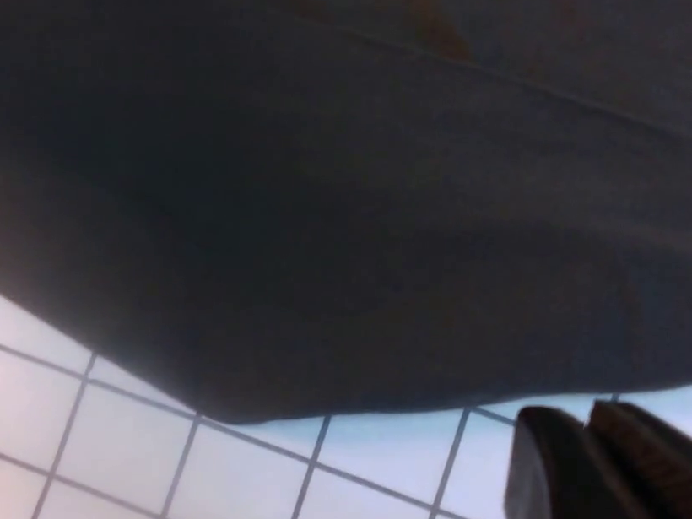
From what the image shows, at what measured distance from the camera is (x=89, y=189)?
30.9cm

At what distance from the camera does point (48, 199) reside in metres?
0.31

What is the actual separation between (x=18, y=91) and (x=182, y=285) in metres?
0.11

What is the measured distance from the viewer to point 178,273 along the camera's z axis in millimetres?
303

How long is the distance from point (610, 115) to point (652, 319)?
0.08 metres

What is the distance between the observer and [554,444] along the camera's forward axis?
0.320 ft

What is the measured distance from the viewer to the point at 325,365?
11.61 inches

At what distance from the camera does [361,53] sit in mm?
305

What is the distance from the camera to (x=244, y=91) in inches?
12.06

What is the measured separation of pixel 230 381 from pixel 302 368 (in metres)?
0.03

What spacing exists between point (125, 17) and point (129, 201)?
0.253 ft

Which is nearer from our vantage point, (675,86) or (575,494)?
(575,494)

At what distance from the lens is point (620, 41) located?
0.30 metres

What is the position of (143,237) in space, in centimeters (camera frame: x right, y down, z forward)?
(-8.2, -0.9, 30.5)

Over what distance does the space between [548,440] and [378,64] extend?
0.751 ft

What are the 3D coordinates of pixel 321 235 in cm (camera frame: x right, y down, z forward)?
(-1.0, -1.0, 30.0)

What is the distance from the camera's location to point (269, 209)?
30.2 cm

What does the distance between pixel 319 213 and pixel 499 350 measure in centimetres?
8.6

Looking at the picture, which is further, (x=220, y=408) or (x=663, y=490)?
(x=220, y=408)

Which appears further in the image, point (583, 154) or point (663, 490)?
point (583, 154)

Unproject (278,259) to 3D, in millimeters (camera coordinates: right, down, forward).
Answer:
(-27, 0, 300)
